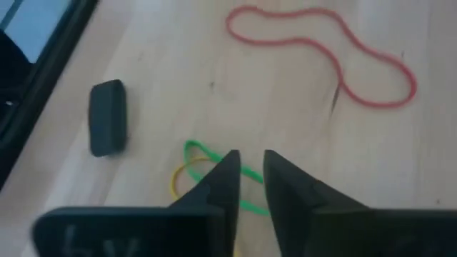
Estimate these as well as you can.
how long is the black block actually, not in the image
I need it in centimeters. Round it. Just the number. 5
